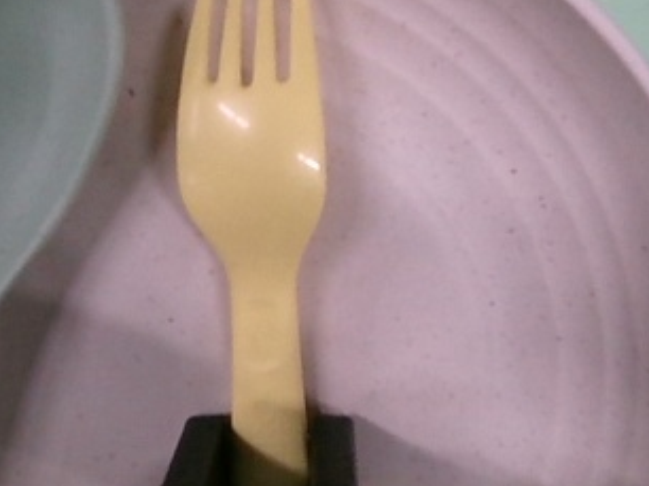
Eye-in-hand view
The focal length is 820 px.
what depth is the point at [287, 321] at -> 15.0 cm.
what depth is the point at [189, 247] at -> 15.8 cm.
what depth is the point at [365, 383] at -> 16.3 cm.
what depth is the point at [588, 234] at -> 15.5 cm.
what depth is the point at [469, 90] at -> 15.0 cm.
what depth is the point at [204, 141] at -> 14.1 cm.
